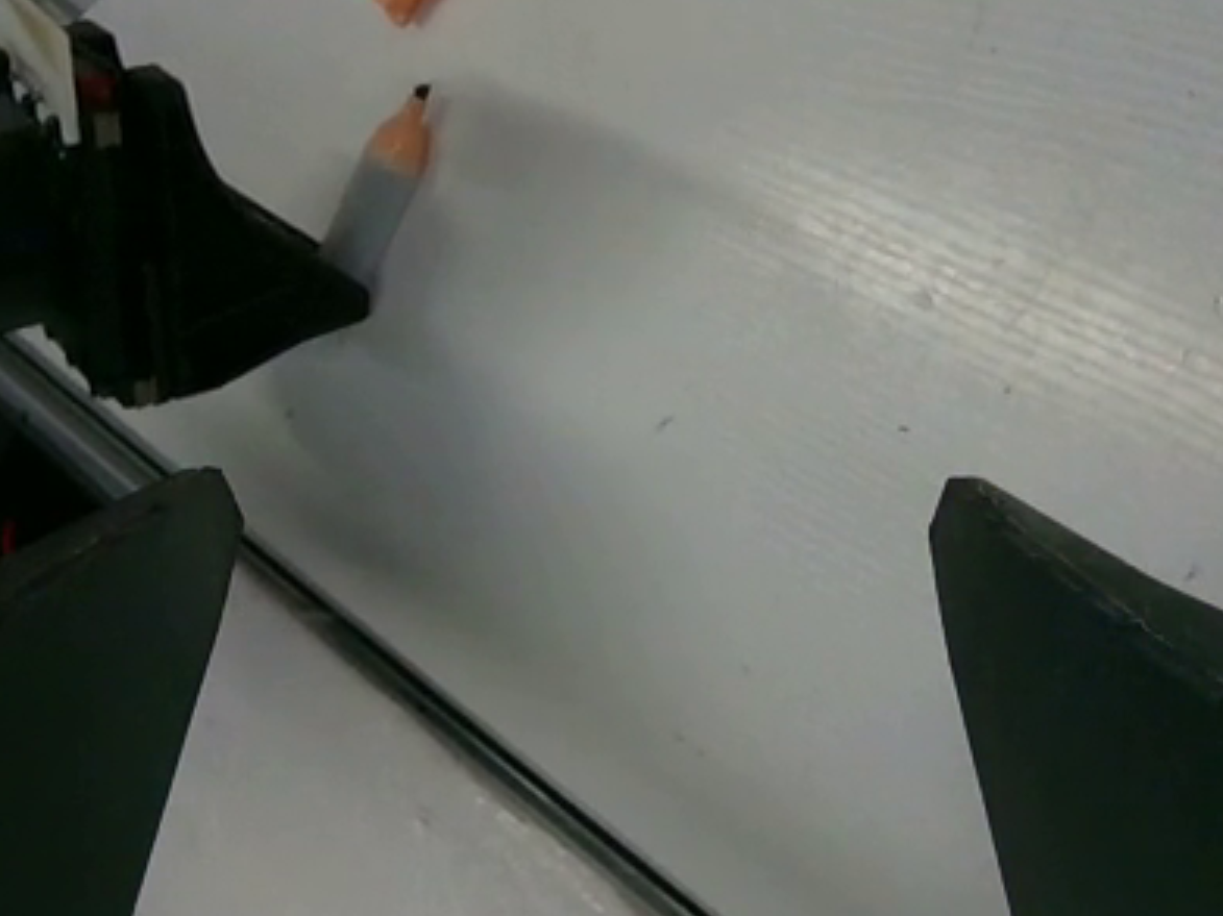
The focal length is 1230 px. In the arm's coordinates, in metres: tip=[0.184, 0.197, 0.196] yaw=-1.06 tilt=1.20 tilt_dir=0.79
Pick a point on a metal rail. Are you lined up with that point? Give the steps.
Metal rail: pixel (570, 811)
Going straight down, the gripper lands at: (1037, 570)
Gap right in the picture ≈ -0.138 m
Gap up in the picture ≈ -0.065 m
Picture right, in the arm's axes = (cos(yaw), sin(yaw)) = (cos(-1.06), sin(-1.06)) = (0.489, -0.872)
Picture up, in the arm's axes = (-sin(yaw), cos(yaw)) = (0.872, 0.489)
Move = gap right × picture right + gap up × picture up = -0.138 × (0.489, -0.872) + (-0.065) × (0.872, 0.489) = (-0.124, 0.089) m
Goal = tip + move = (0.184, 0.197) + (-0.124, 0.089) = (0.060, 0.286) m
Length of the move = √((-0.124)² + 0.089²) = 0.153 m
Lined up (within 0.02 m)? 0.153 ≥ 0.02, so no
